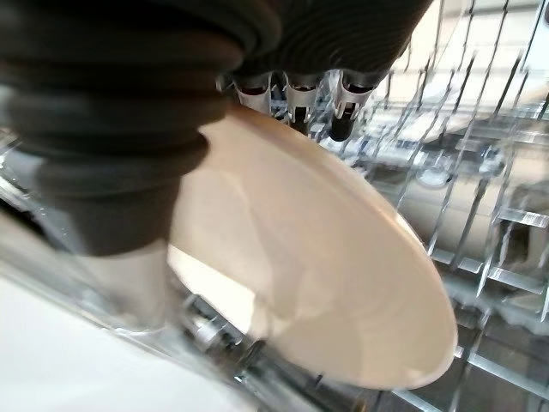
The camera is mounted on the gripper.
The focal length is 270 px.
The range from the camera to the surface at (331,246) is 0.10m.
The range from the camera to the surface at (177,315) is 0.19m.
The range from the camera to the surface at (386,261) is 0.09m.
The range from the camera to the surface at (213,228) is 0.15m.
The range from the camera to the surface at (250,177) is 0.10m.
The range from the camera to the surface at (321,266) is 0.11m.
